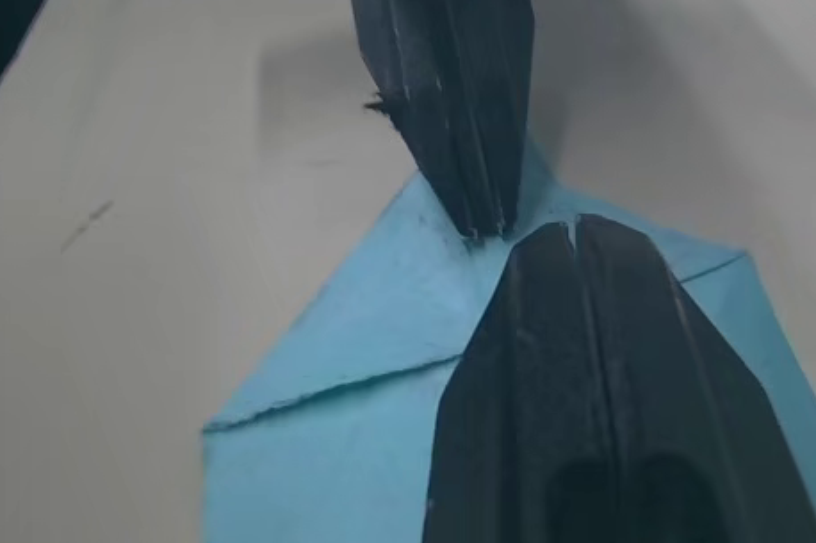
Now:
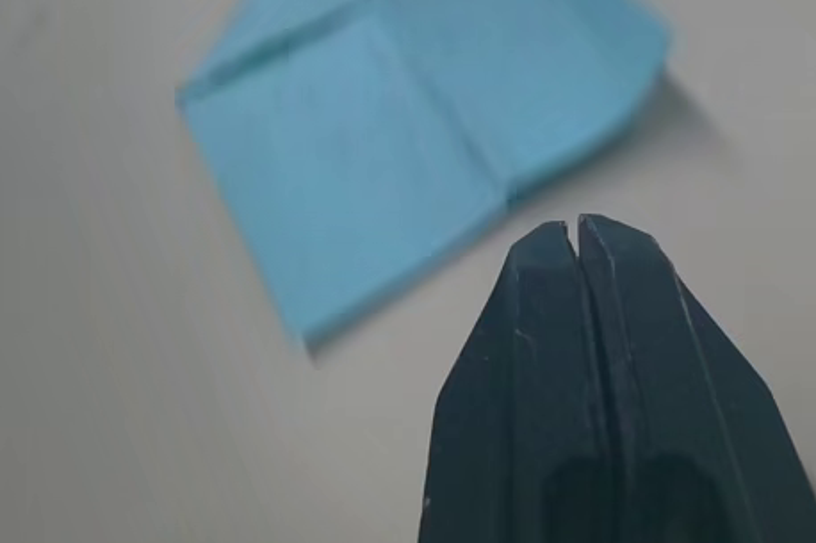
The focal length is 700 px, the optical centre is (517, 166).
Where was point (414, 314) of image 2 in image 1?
out of view
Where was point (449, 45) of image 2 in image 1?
hidden
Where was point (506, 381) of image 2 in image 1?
on the gripper
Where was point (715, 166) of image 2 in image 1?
out of view
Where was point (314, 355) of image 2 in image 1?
out of view
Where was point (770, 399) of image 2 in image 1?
on the gripper
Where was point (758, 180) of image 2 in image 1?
out of view
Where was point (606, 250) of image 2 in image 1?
on the gripper
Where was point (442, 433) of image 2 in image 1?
on the gripper
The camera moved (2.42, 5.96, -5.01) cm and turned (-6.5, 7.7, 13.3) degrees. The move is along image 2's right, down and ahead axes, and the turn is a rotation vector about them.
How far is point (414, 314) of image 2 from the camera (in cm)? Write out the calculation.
In image 1: out of view, so can't triangulate
Estimated depth: about 13.0 cm
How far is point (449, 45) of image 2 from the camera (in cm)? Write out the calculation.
In image 1: hidden, so can't triangulate
Estimated depth: about 16.7 cm
